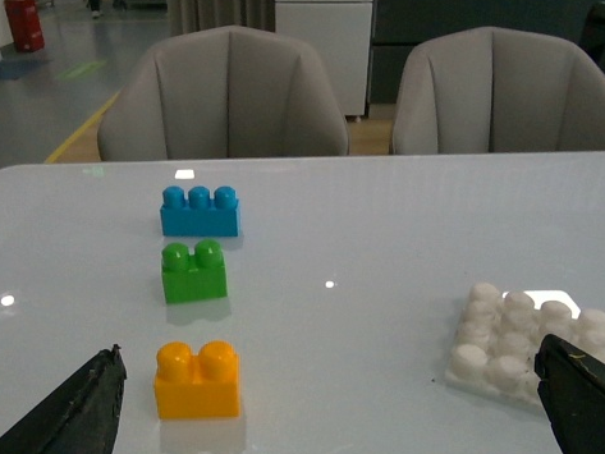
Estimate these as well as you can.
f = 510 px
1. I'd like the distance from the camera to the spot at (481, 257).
approx. 0.611m
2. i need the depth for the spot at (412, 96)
approx. 1.004m
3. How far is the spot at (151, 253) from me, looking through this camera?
approx. 0.605m
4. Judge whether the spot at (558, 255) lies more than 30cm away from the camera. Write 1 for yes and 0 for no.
1
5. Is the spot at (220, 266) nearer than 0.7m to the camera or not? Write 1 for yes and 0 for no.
1
